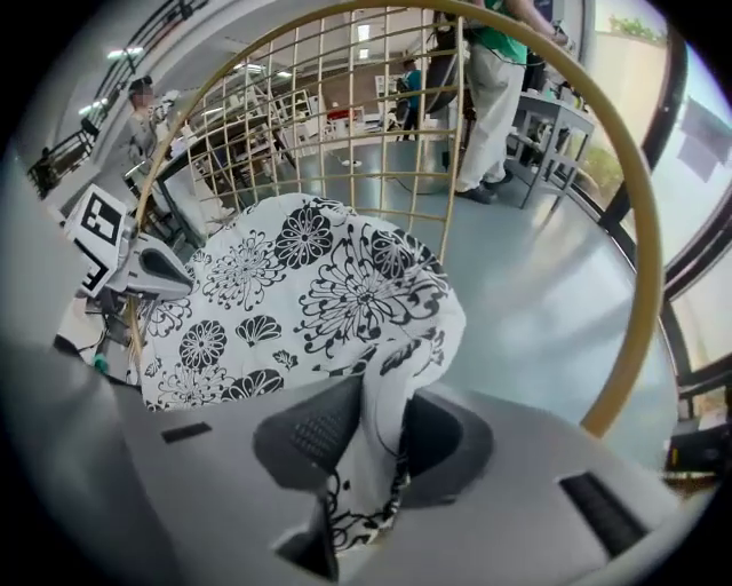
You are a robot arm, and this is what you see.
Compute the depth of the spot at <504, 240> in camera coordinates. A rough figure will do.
80 centimeters
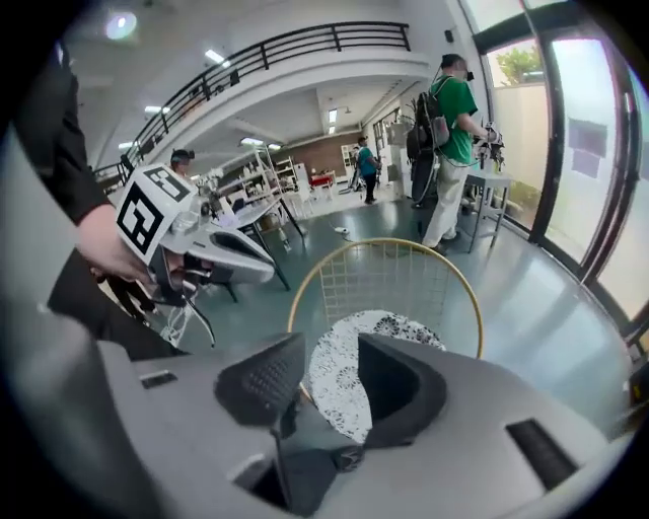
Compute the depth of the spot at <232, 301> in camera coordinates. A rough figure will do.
150 centimeters
